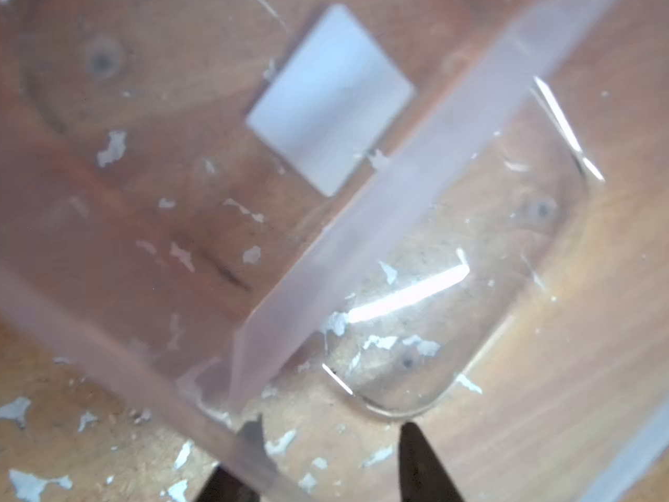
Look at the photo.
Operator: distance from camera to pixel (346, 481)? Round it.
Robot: 14cm
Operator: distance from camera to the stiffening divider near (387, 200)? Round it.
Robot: 13cm
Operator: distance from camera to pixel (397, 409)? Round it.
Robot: 14cm
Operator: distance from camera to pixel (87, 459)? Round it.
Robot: 11cm
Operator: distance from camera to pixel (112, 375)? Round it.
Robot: 11cm
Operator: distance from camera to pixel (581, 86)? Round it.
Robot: 14cm
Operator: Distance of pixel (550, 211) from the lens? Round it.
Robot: 15cm
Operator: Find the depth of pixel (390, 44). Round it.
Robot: 12cm
